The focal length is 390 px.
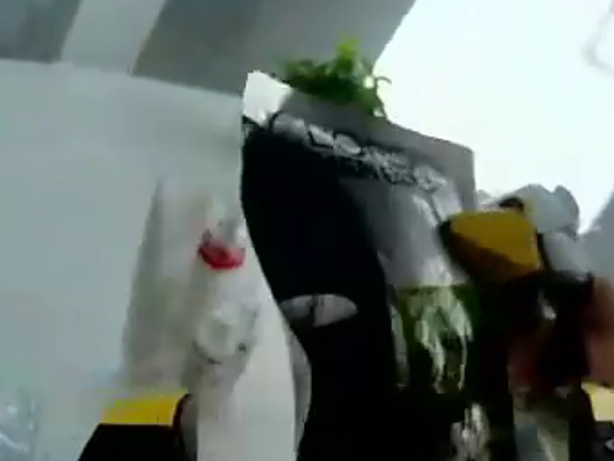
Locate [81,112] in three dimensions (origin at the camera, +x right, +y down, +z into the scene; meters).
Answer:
(-0.482, -0.240, 0.682)

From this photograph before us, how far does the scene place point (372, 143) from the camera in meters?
0.12

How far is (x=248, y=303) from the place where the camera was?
0.903 ft

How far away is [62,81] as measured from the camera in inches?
30.32

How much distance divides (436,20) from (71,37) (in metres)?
2.44

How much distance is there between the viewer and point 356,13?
2335 mm

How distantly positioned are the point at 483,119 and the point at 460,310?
2.30 m

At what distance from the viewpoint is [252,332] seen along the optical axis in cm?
28.1

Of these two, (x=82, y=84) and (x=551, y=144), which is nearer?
(x=82, y=84)

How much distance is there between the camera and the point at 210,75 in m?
2.86

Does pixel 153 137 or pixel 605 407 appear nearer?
pixel 605 407

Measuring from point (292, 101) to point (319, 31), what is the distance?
2.71 metres

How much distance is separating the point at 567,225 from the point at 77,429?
1.246ft

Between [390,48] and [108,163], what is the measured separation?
219.9cm

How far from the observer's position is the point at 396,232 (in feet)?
0.38

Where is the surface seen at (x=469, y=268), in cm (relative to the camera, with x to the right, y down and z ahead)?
(5.7, 1.4, 12.7)

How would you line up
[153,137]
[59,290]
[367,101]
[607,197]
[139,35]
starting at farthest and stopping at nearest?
[139,35] > [607,197] > [367,101] > [153,137] > [59,290]

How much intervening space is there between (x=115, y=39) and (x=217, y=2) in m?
0.89

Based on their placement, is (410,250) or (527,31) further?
(527,31)

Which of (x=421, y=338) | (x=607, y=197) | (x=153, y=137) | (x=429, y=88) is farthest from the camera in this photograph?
(x=429, y=88)

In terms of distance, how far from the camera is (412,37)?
7.263 feet

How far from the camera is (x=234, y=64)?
276.9 centimetres

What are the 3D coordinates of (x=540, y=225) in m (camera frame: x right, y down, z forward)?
(0.147, -0.003, 0.213)
